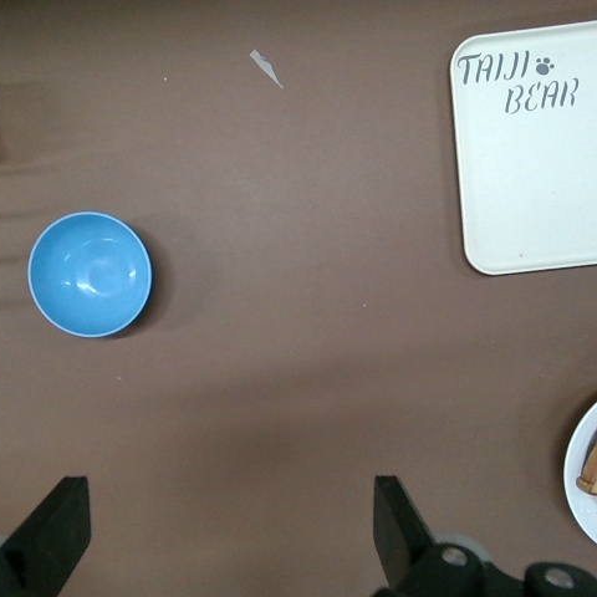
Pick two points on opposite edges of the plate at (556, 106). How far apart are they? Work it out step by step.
True size ≈ 26.5 cm
Edges: (552, 27), (571, 265)
Size in pixels = √((571 - 552)² + (265 - 27)²) = 239 px
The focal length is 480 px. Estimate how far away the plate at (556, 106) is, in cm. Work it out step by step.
Depth = focal length × true size / size in pixels = 480 × 26.5 / 239 = 53.2 cm
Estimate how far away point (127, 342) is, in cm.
57.2
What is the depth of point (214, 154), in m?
0.55
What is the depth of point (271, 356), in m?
0.57
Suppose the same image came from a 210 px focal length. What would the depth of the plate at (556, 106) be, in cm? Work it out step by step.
Depth = focal length × true size / size in pixels = 210 × 26.5 / 239 = 23.3 cm
